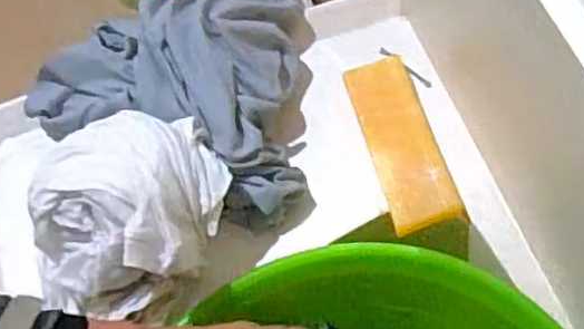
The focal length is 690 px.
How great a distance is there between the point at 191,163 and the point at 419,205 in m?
0.174

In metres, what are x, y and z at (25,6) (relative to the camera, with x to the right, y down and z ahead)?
(-0.616, -0.375, 1.738)

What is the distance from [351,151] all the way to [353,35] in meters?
0.117

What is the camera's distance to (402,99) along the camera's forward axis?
0.572 meters

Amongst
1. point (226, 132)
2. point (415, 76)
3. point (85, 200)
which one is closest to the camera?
point (85, 200)

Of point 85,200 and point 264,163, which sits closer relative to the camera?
point 85,200

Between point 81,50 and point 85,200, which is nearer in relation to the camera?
point 85,200

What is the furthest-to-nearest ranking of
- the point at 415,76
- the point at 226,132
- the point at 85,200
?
1. the point at 415,76
2. the point at 226,132
3. the point at 85,200

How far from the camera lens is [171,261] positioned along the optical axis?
47.4 cm

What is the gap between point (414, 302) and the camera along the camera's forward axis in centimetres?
54.8

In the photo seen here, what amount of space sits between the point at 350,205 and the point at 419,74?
140 mm

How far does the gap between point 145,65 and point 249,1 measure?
0.100 metres

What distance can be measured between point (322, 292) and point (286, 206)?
0.074 m

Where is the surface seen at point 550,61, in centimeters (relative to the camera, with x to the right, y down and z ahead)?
(24.1, -9.6, 61.4)

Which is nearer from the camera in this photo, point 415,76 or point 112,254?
point 112,254

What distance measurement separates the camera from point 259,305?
0.549m

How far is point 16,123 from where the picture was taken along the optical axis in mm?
606

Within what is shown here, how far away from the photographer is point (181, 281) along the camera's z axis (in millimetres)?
517

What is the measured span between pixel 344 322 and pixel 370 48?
23.9cm

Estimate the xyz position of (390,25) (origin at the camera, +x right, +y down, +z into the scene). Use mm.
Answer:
(90, -126, 616)

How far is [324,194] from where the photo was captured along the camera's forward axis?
1.835 ft

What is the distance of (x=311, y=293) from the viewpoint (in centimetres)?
55.4

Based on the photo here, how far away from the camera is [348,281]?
0.544m
